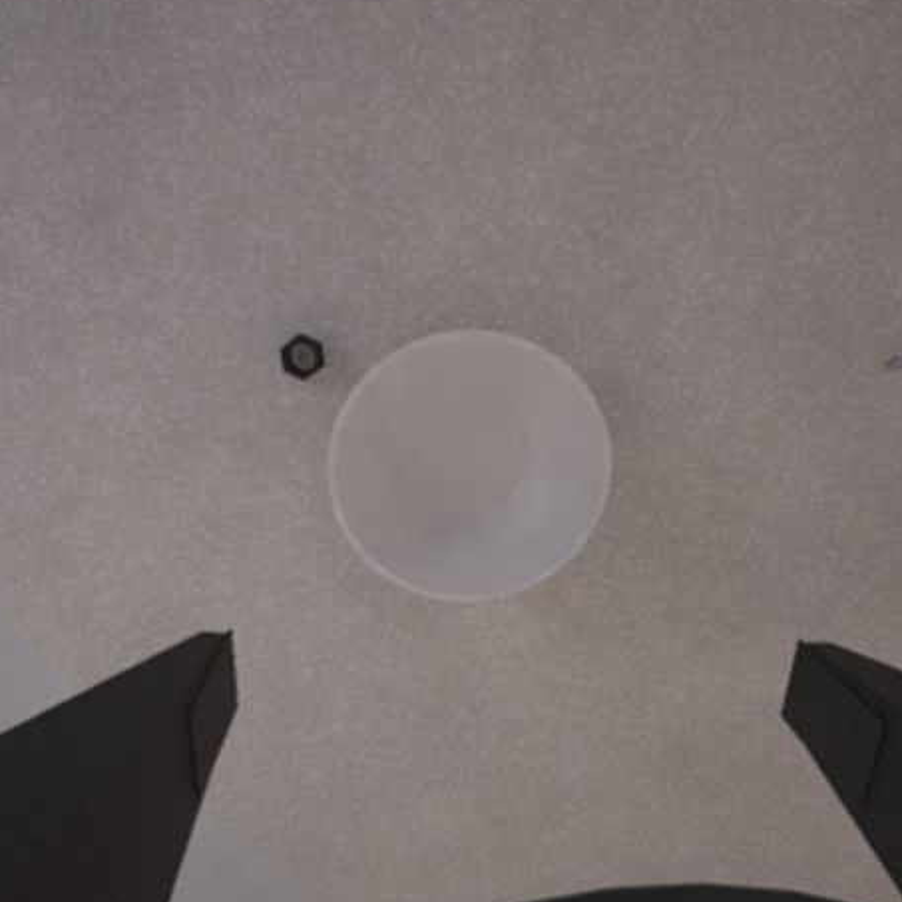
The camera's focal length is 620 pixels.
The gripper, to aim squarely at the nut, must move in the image up.
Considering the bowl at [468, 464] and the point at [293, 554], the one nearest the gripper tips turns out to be the bowl.
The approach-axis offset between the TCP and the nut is 157 mm.
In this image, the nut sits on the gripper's left.
